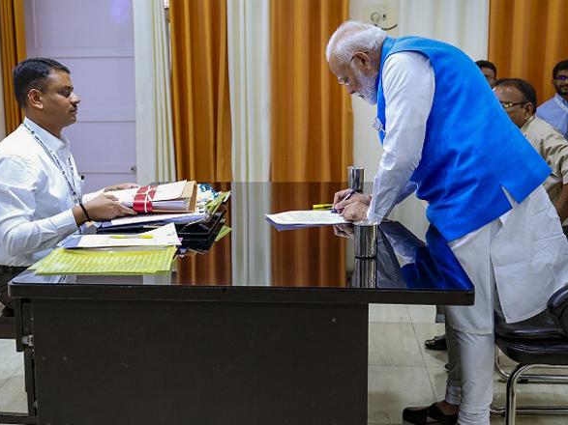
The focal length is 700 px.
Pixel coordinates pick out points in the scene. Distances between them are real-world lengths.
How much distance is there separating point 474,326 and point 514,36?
3.19m

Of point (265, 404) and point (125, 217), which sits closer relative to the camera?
point (265, 404)

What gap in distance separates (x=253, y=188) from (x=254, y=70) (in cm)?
206

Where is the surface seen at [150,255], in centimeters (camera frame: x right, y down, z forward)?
(-31, 10, 161)

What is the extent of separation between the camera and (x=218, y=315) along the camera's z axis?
145cm

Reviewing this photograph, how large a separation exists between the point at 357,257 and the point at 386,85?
1.62 ft

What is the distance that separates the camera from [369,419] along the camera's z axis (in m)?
2.38

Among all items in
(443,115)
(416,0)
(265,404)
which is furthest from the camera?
(416,0)

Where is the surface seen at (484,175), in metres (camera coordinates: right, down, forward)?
(0.51, -0.09, 1.79)

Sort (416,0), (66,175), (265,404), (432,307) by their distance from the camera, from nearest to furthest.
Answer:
(265,404) → (66,175) → (432,307) → (416,0)

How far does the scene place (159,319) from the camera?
1454 mm

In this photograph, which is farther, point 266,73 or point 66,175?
point 266,73

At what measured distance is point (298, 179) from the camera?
478 centimetres

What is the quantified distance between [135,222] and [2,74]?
3.60 metres

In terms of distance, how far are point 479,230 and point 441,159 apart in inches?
8.3

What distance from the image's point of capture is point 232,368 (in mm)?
1470

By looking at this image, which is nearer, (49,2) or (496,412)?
(496,412)

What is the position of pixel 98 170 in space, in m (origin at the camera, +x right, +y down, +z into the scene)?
(-1.39, -0.31, 5.20)

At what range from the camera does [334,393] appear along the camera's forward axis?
57.7 inches

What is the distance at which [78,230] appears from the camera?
2003 millimetres

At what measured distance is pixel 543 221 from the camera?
6.16 ft

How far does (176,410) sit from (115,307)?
0.84 ft

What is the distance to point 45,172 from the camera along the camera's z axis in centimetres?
219
